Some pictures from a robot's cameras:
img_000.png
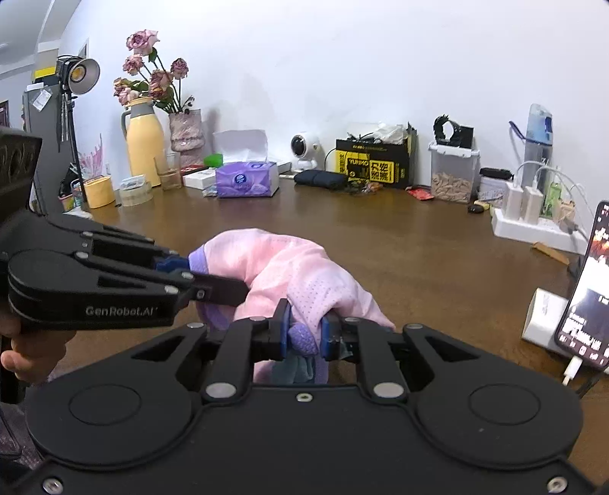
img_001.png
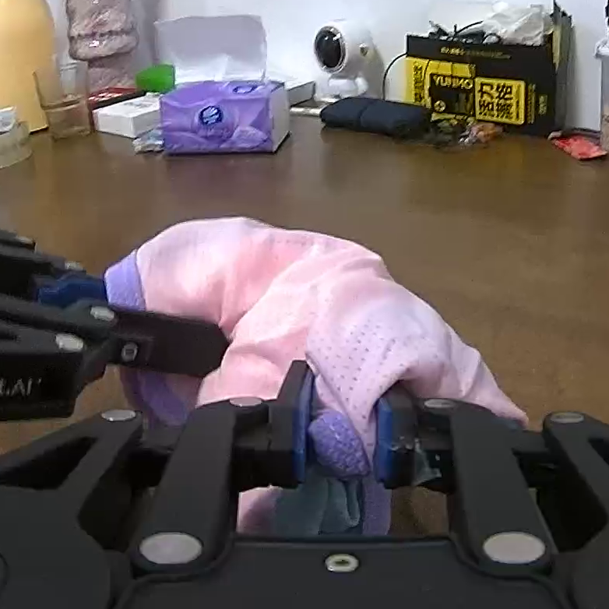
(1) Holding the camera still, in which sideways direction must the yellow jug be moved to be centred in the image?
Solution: right
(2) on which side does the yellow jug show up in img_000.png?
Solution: left
